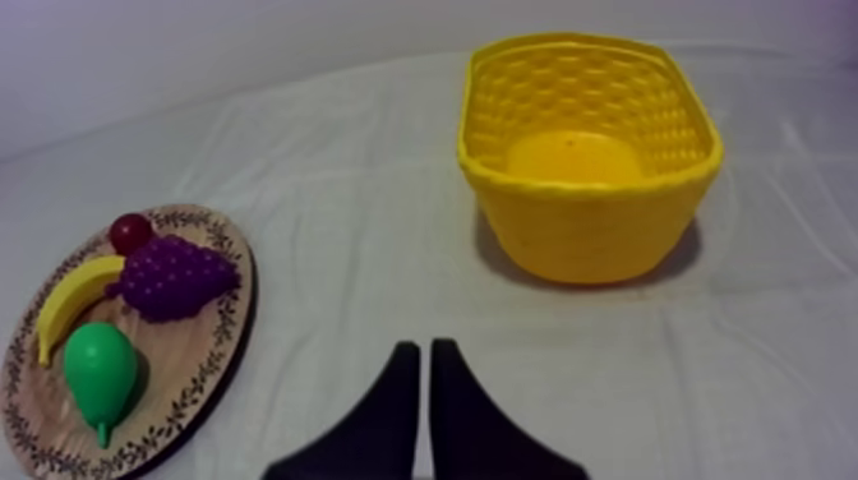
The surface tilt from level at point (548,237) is 81°.
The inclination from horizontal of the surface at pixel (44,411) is 11°.
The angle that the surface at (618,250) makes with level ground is 84°.
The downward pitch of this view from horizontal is 46°.
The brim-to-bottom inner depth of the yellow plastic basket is 4.1 in.
